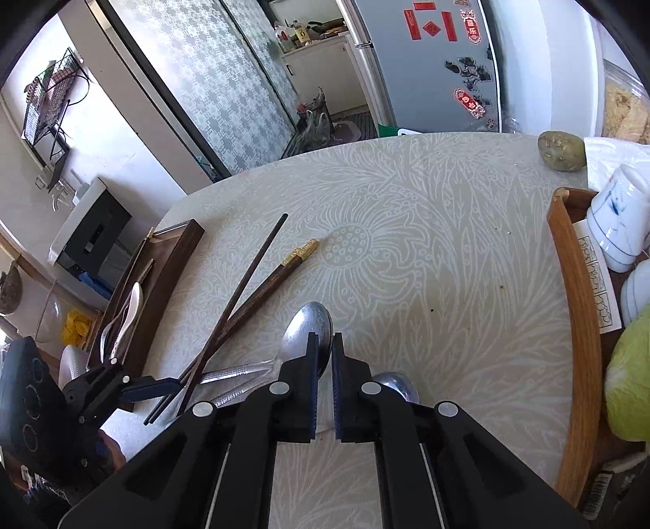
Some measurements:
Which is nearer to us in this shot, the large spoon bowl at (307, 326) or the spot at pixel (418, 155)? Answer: The large spoon bowl at (307, 326)
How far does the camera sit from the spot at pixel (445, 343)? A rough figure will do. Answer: About 141 mm
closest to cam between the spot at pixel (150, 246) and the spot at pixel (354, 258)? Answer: The spot at pixel (354, 258)
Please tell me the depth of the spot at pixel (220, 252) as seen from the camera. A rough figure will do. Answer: About 292 mm
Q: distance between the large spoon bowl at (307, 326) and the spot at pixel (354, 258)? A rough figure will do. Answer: About 93 mm
